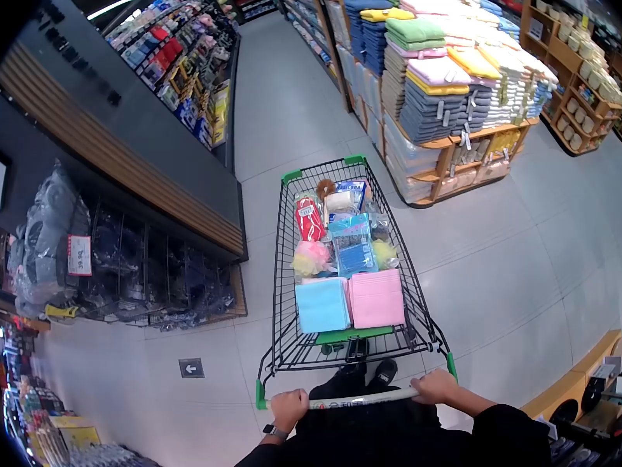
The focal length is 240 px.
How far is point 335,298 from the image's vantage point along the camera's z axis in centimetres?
80.5

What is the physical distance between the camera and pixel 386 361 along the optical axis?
1.222 m

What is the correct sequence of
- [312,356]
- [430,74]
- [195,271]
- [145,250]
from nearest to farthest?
[430,74] < [145,250] < [312,356] < [195,271]

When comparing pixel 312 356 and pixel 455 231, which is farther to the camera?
pixel 455 231

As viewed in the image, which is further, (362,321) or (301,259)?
(301,259)

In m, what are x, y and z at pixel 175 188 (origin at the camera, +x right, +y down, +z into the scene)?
(-0.771, -0.257, 1.187)

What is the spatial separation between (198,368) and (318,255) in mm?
1666

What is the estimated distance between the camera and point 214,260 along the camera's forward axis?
1.463m

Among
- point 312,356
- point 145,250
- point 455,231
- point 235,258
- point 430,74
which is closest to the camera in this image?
point 430,74

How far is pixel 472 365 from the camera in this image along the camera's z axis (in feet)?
3.339

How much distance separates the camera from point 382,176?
1.689 meters

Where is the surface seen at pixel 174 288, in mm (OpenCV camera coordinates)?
(-705, 274, 1066)

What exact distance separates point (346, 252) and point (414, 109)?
652 millimetres

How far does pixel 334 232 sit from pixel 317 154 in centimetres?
127.9

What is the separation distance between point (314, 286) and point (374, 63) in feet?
3.580

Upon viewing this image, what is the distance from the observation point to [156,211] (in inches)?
39.20

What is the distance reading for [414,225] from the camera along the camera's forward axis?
147.6 centimetres

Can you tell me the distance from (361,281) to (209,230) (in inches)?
38.99

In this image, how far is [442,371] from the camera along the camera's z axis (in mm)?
412

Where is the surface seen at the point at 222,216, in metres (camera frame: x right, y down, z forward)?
(-0.625, -0.122, 1.611)

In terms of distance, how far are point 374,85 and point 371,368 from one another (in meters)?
1.587

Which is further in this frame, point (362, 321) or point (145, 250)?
point (145, 250)

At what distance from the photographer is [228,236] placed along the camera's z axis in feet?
5.067
